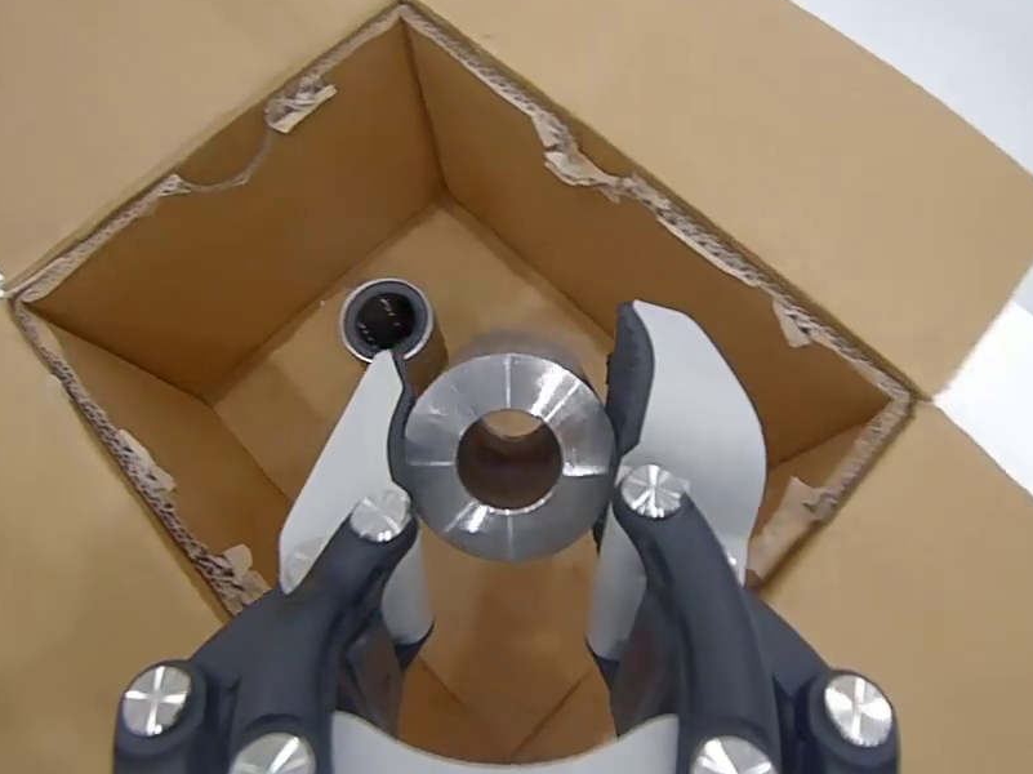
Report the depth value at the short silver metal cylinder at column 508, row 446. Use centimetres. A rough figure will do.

~11 centimetres

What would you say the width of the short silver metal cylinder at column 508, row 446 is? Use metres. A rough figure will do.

~0.04 metres

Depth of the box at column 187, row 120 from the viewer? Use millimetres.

~279 millimetres

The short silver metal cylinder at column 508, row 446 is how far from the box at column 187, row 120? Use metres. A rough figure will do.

~0.26 metres

